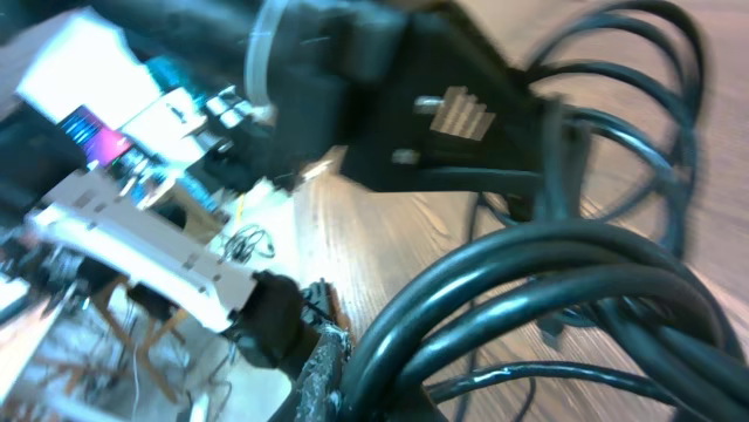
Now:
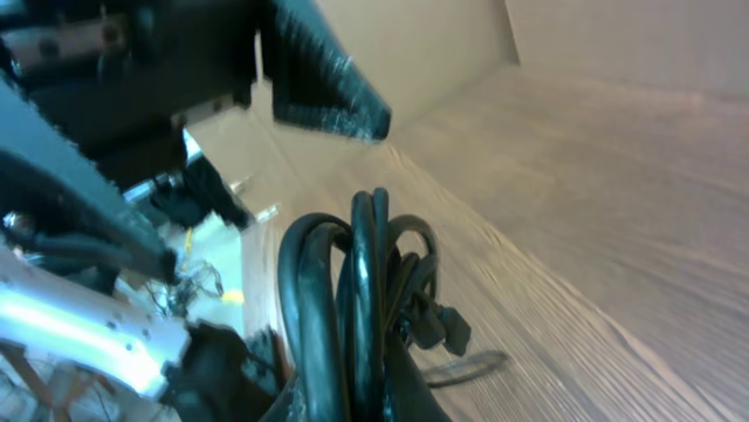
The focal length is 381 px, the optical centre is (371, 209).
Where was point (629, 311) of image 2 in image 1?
[715, 261]
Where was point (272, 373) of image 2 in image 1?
[327, 321]
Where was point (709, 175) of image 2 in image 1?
out of view
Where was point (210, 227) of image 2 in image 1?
[260, 194]
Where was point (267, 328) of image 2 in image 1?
[321, 281]
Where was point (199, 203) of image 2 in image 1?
[250, 170]
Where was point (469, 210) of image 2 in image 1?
hidden
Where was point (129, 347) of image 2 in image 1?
[202, 289]
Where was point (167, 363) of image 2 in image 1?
[234, 309]
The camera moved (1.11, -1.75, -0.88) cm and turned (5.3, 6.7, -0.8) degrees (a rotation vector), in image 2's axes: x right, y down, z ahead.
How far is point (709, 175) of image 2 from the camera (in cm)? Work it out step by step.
Match in image 1: out of view, so can't triangulate
Depth by eye: about 45.1 cm
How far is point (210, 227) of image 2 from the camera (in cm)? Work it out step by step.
Match in image 1: (260, 194)
Lens distortion: small
With the camera's turn undone = (260, 194) rotated by (-5.3, -6.7, 0.8) degrees = (210, 227)
Disparity in x = 210 - 210 = 0 px, too small to triangulate
Depth by eye: about 355.1 cm
